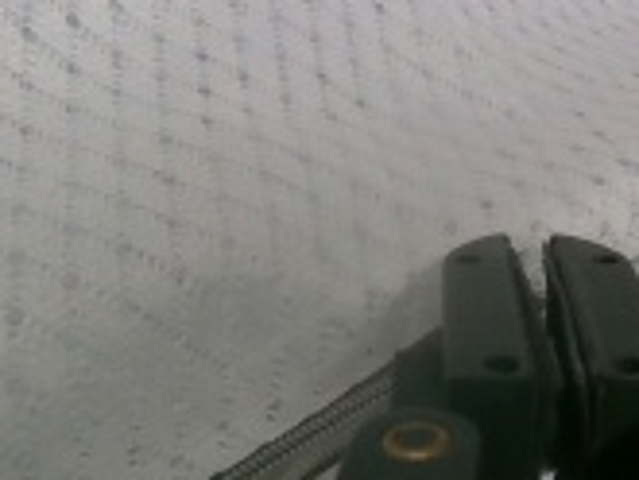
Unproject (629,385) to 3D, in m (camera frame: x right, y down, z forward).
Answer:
(0.029, 0.014, 0.075)

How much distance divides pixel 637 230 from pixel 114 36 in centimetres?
9.8

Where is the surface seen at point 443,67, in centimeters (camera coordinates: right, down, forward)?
(2.4, -3.3, 15.9)

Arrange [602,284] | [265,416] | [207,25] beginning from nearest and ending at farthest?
1. [602,284]
2. [265,416]
3. [207,25]

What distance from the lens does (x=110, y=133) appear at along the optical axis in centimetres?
13.3

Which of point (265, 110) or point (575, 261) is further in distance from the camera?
point (265, 110)

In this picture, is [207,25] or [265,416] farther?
[207,25]

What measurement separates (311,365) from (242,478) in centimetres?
2.0

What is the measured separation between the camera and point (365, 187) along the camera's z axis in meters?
0.147

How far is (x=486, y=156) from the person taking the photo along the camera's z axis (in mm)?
155

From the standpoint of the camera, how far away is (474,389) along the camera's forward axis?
0.262ft

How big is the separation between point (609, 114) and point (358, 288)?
0.223ft

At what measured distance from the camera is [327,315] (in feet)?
0.435

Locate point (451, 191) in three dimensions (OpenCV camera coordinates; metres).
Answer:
(0.024, -0.009, 0.150)

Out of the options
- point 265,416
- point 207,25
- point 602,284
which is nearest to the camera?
point 602,284

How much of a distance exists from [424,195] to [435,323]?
26 mm

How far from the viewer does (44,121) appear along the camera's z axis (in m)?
0.130

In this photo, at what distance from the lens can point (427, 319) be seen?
13.4 centimetres

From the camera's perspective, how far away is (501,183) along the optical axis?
15.2 centimetres

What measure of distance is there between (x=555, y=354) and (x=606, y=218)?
68 millimetres

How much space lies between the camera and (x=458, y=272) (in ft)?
0.354
